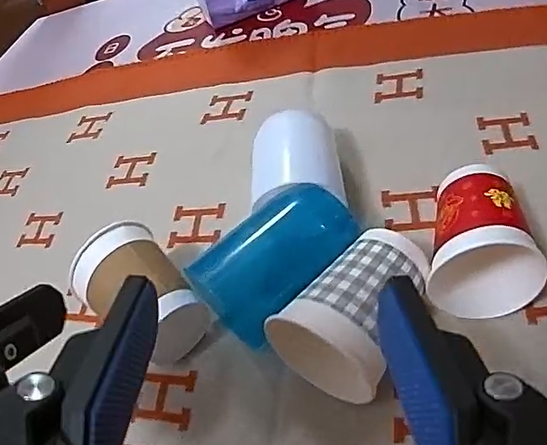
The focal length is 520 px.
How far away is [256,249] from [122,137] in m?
0.29

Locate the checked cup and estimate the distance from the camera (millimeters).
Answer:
(349, 315), 262 millimeters

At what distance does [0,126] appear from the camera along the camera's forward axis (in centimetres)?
63.9

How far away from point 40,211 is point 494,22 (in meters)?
0.52

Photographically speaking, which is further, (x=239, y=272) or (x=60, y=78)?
(x=60, y=78)

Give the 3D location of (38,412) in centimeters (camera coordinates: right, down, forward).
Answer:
(-4.0, 3.4, 7.9)

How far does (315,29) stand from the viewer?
0.57 metres

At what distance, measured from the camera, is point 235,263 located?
311mm

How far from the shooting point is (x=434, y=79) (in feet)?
1.50

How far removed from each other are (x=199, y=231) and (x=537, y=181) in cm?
27.0

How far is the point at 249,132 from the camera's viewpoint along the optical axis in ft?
1.57

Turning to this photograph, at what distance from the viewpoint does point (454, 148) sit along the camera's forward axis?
0.40m

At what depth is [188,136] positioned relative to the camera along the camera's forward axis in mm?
502

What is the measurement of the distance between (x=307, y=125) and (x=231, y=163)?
3.96 inches

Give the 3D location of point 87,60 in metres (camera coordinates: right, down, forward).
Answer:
(-0.272, -0.230, 0.688)

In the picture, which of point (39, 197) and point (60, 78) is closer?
point (39, 197)

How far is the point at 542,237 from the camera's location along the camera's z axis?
0.32 metres

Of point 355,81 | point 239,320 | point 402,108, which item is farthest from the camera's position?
point 355,81
